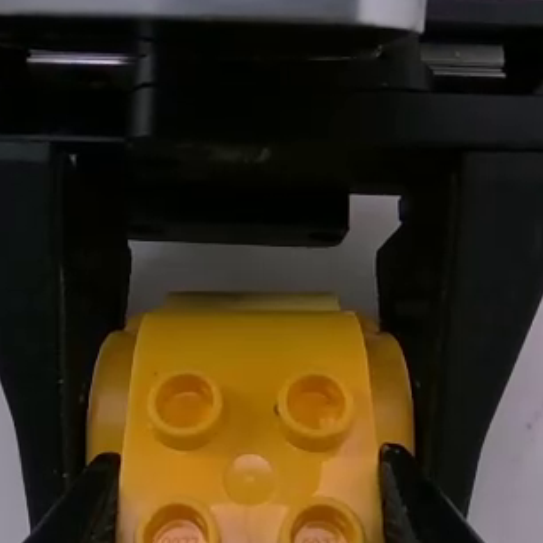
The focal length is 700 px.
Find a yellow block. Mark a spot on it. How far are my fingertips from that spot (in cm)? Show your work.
Where the fingertips would meet: at (248, 490), depth ≈ 9.5 cm
Yellow block: at (238, 405), depth ≈ 9.1 cm
Forward = object depth − fingertip depth = 9.1 − 9.5 = -0.4 cm
Right of the fingertips ≈ -0.1 cm
Down from the fingertips ≈ -1.3 cm
Distance = √(forward² + right² + down²) = √((-0.4)² + (-0.1)² + (-1.3)²) = 1.4 cm
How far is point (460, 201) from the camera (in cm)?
10.2
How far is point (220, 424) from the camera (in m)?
0.089
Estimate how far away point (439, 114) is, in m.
0.100
